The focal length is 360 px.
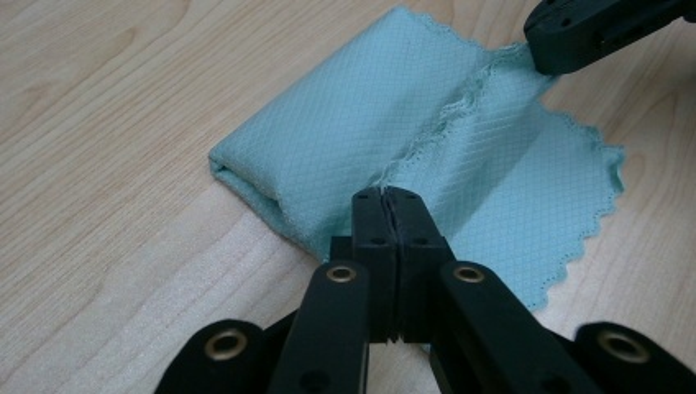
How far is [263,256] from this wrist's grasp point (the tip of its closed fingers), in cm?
4.7

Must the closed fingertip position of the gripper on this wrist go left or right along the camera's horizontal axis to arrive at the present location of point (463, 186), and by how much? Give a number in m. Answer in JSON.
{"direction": "right", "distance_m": 0.031}

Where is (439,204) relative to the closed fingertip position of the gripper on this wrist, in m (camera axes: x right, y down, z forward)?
(0.020, -0.005, 0.002)

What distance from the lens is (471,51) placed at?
0.170 metres

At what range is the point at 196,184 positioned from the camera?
0.142 meters

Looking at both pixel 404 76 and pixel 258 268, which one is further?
pixel 404 76

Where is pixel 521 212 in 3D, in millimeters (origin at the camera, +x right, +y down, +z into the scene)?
(70, 6, 144)

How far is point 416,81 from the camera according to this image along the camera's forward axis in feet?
0.514

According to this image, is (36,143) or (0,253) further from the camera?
(36,143)

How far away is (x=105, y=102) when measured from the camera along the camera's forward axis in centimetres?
15.7

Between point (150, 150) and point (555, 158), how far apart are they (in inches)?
6.86

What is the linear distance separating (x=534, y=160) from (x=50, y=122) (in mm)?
209

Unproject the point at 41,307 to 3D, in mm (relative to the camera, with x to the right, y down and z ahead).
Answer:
(-103, 37, 119)

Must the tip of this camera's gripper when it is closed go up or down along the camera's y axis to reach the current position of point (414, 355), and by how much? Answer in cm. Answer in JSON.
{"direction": "down", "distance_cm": 4.6}

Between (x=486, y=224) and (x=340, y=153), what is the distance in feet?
0.219

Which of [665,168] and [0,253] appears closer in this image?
[0,253]

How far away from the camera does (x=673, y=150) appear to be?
163 mm

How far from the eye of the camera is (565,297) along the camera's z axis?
0.428ft

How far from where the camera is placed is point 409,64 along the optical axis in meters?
0.161

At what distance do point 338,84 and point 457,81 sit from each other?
0.185 feet

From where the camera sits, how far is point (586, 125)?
0.545 ft

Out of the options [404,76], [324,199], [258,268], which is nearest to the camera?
[324,199]

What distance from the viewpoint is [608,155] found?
0.514 ft

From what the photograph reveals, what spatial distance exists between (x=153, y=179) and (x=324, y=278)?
0.105 m

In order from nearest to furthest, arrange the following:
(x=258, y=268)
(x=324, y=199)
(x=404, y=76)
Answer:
(x=324, y=199) < (x=258, y=268) < (x=404, y=76)

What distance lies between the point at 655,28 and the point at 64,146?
0.220 metres

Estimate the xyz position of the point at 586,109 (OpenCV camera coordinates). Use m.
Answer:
(0.115, -0.043, 0.171)
